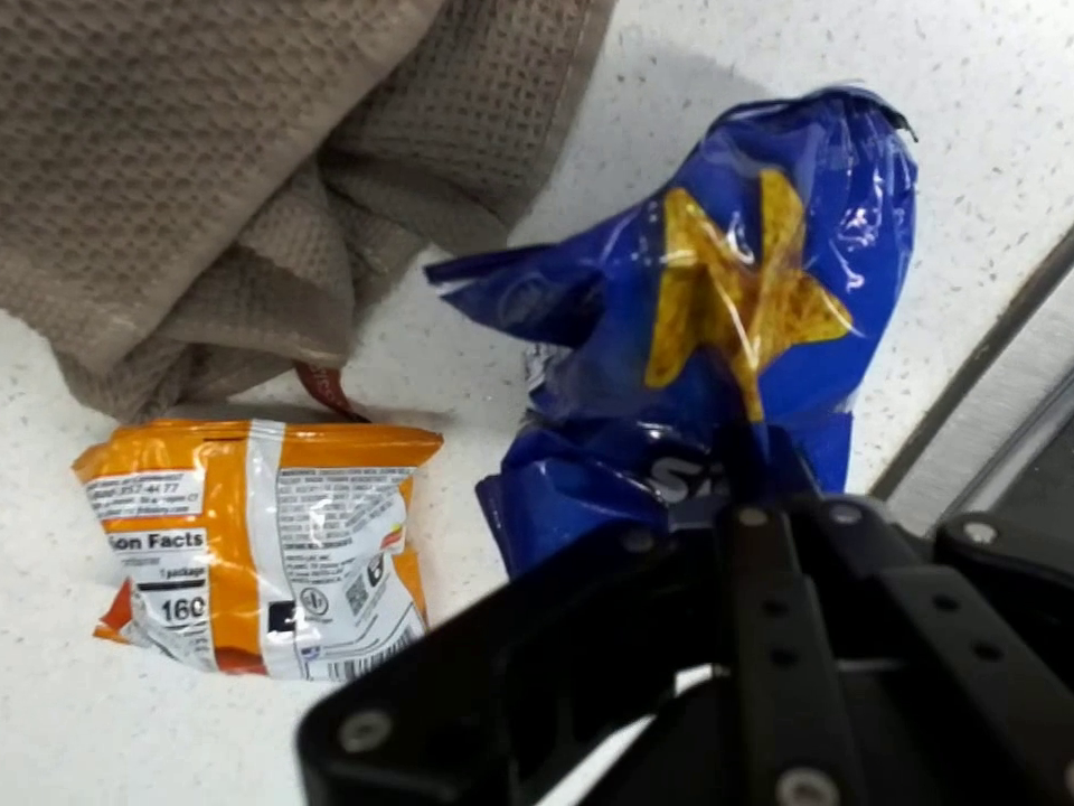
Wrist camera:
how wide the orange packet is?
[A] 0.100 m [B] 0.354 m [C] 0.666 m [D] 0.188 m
A
